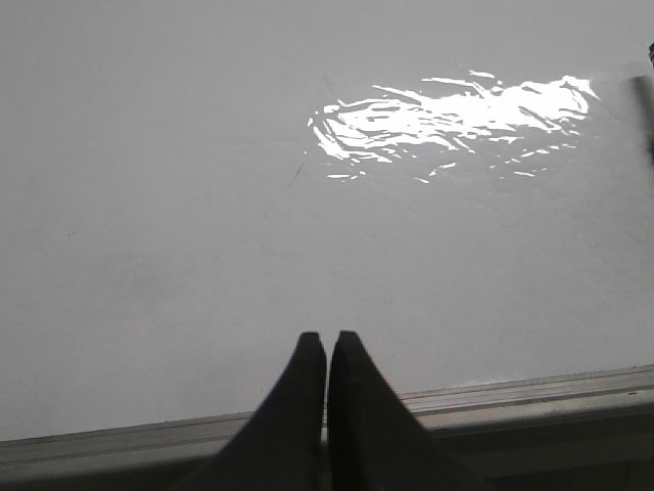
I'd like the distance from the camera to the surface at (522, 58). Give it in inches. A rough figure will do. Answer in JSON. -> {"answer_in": 12}
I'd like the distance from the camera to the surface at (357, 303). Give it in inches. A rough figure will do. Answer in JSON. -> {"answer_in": 10}
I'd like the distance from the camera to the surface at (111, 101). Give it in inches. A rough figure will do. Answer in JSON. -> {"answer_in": 12}
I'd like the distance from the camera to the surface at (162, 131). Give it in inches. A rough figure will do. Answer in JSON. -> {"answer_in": 11}
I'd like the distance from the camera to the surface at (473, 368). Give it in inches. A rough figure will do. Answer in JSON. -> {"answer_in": 10}
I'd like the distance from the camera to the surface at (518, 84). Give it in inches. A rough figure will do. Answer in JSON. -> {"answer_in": 12}
